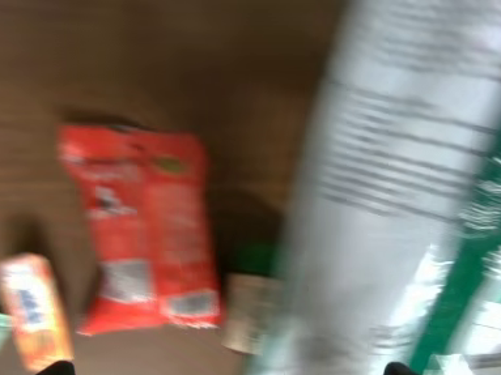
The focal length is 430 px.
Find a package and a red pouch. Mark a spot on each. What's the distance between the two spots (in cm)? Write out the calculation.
Package: at (25, 273), depth ≈ 27.7 cm
Red pouch: at (138, 169), depth ≈ 32.2 cm
Difference in the image plane ≈ 9.9 cm
Depth difference = 32.2 − 27.7 = 4.5 cm
Total distance = √(difference in the image plane² + depth difference²) = √(9.9² + 4.5²) = 10.9 cm
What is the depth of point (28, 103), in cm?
33.5
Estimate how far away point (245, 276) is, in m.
0.369
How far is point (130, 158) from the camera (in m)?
0.329
